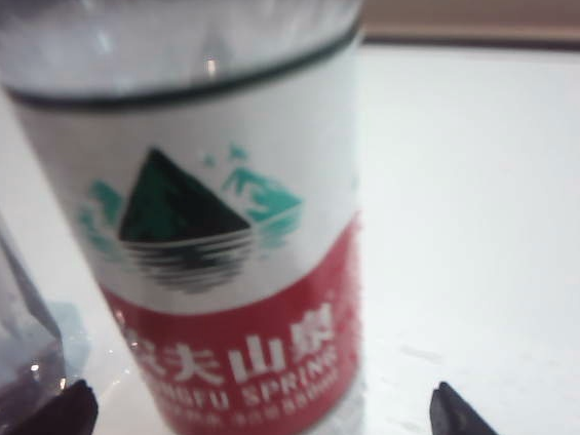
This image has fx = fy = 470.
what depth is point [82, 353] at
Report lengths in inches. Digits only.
7.7
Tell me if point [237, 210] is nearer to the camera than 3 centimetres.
No.
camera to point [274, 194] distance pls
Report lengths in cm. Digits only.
7.7
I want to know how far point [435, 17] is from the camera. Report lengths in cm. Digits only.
52.3
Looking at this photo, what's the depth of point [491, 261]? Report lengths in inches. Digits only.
8.3
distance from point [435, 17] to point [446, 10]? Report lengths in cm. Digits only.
1.3
